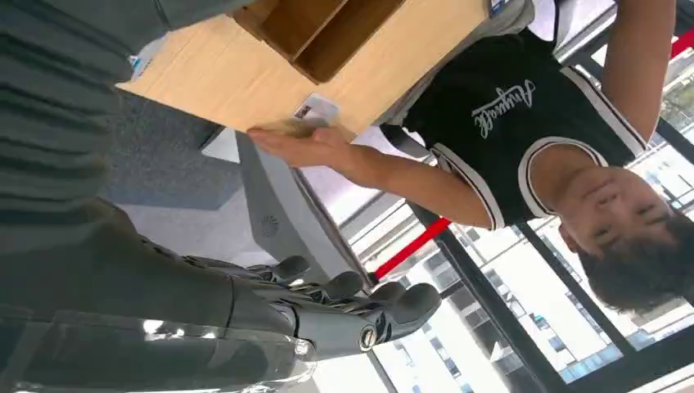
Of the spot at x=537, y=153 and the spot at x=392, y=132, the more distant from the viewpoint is the spot at x=392, y=132.
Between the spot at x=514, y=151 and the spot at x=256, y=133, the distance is twenty-two inches.
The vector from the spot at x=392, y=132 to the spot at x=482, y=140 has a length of twelve inches.
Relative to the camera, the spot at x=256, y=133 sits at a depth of twenty-one inches.
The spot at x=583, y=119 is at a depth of twenty-nine inches.
